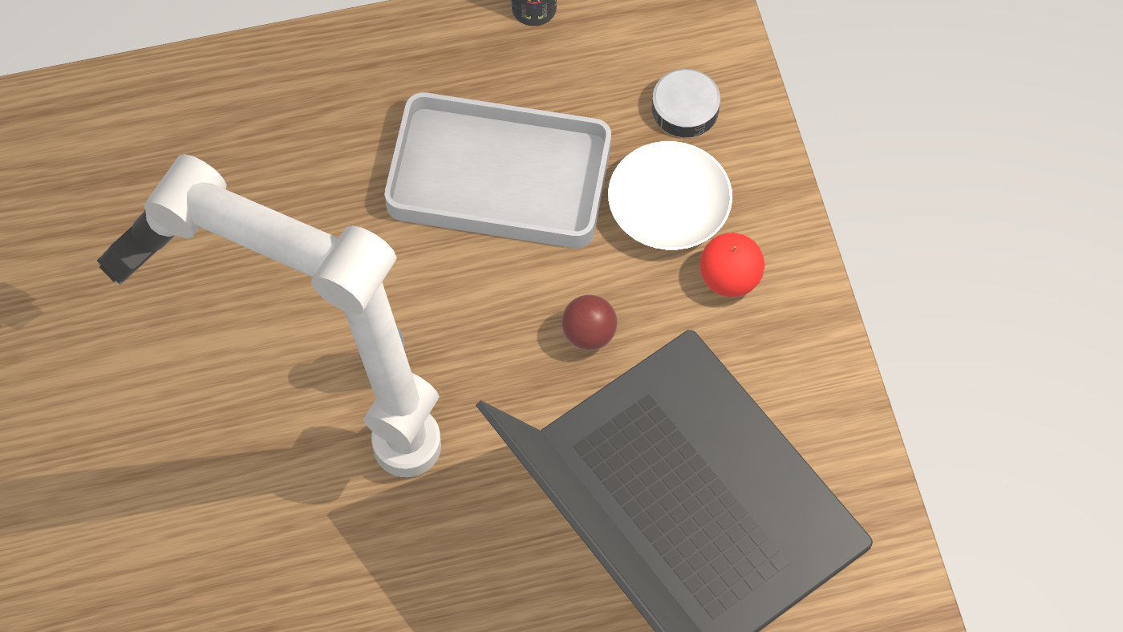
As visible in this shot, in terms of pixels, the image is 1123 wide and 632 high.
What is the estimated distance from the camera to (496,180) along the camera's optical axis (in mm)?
2700

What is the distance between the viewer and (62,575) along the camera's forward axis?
2.474 m

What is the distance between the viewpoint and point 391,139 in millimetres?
2729

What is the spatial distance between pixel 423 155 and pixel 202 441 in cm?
46.0

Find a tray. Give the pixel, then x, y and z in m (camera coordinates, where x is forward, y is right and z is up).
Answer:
(498, 170), at (2.707, -0.079, 0.182)

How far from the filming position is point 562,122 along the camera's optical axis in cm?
271.6

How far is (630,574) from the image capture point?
7.597ft

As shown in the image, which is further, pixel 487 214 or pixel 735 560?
pixel 487 214

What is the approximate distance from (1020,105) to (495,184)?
1490 millimetres

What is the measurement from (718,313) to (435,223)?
1.194ft

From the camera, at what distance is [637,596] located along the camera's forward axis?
2.256 m

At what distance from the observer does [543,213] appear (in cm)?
268.0

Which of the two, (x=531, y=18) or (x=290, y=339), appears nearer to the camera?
(x=290, y=339)

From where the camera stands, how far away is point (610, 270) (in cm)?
264.9

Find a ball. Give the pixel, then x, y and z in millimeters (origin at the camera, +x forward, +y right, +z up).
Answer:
[589,322], at (2548, 33, -8)

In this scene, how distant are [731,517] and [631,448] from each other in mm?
142

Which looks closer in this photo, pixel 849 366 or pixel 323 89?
pixel 849 366

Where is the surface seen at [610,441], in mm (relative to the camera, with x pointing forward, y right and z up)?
(2537, 58, -147)

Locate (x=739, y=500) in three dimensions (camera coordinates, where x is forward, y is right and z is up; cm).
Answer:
(250.6, 20.6, -21.4)
